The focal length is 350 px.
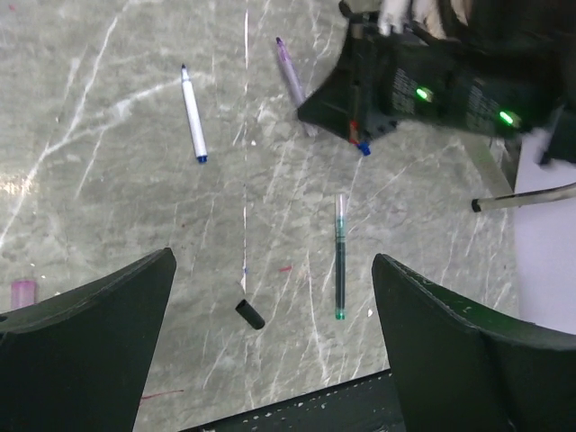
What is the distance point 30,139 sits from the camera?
244mm

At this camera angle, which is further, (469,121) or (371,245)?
(371,245)

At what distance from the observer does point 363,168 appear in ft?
1.447

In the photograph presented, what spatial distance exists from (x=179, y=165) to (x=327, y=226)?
17.6 cm

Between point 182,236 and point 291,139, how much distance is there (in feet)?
0.515

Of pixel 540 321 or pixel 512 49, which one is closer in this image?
pixel 512 49

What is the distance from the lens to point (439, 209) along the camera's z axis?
0.533 metres

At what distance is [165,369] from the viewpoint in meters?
0.284

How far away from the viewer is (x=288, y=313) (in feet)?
1.175

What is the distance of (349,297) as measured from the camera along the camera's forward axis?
0.410 m

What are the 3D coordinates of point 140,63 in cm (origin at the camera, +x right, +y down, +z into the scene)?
(-12.2, -12.9, 29.2)

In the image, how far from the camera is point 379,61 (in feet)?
0.868

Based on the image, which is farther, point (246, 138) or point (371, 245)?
point (371, 245)

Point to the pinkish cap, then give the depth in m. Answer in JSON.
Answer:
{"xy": [20, 292], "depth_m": 0.234}

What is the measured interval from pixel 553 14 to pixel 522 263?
641 millimetres

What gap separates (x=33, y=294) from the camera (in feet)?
0.779

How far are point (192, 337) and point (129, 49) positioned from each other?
246 millimetres

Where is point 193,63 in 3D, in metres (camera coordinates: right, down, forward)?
(-0.085, -0.141, 0.319)
